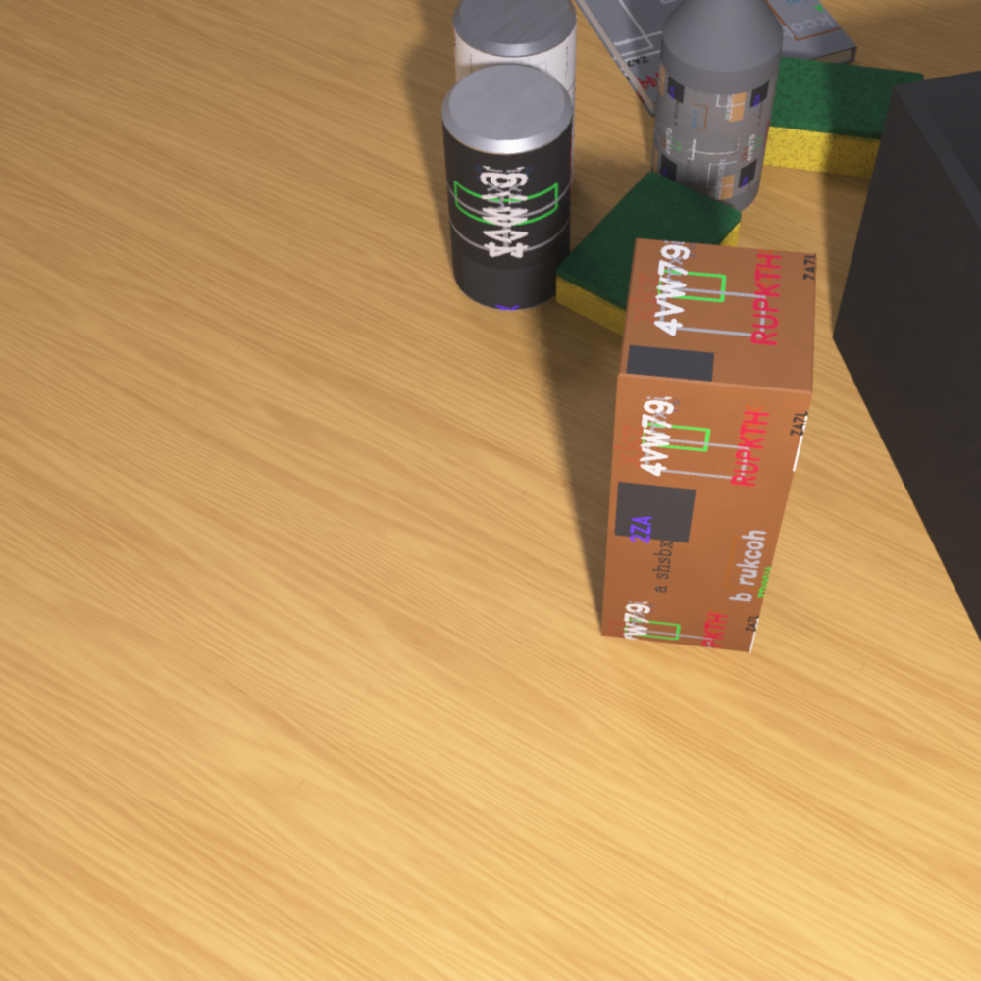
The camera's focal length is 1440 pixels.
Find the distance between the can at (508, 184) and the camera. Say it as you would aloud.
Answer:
seventy-two centimetres
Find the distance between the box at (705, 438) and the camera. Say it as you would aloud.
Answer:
fifty-five centimetres
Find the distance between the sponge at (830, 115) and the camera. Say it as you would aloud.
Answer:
eighty-three centimetres
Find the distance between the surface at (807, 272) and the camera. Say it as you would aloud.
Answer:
fifty-five centimetres
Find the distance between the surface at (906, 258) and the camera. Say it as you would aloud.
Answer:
sixty-seven centimetres
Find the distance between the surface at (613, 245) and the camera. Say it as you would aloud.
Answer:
seventy-nine centimetres
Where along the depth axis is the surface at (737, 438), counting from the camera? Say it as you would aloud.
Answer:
fifty-four centimetres
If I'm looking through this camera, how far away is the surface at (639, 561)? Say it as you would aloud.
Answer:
sixty-two centimetres
